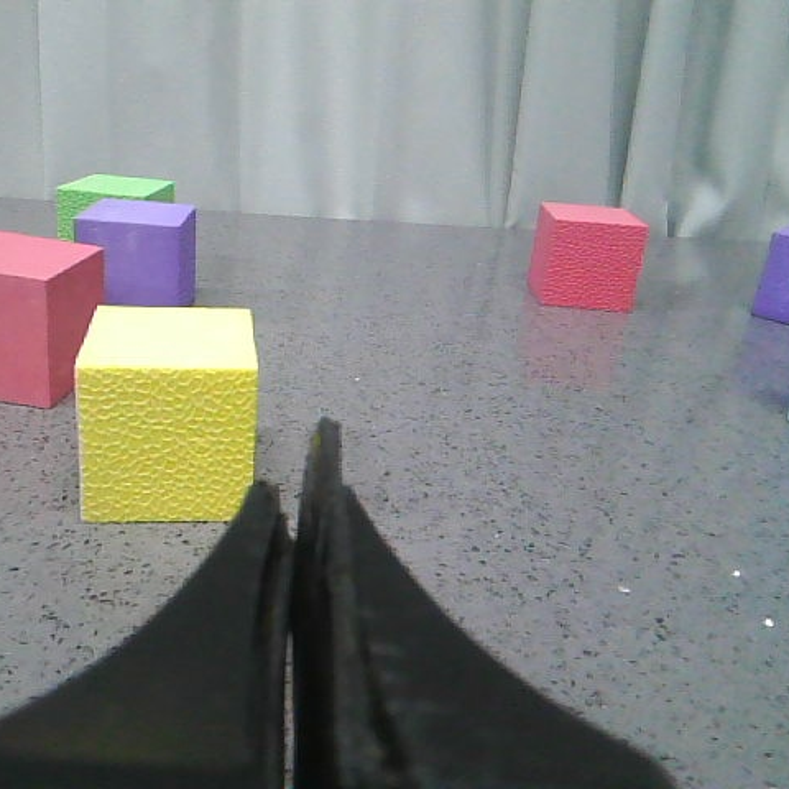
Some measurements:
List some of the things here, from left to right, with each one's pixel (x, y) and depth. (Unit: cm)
1. green cube: [76, 196], 52.0 cm
2. purple cube: [148, 247], 44.9 cm
3. yellow cube: [166, 396], 26.7 cm
4. red cube: [584, 257], 53.9 cm

